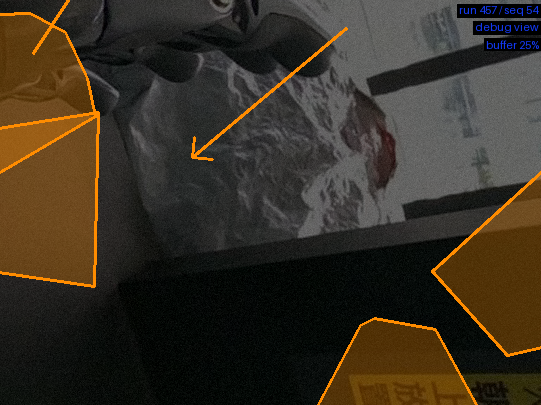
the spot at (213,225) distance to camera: 15.8 inches
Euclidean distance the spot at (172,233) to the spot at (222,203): 1.6 inches
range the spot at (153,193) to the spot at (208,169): 1.7 inches
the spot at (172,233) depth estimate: 15.4 inches
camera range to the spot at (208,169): 16.1 inches
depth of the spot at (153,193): 15.3 inches
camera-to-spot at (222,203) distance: 16.0 inches
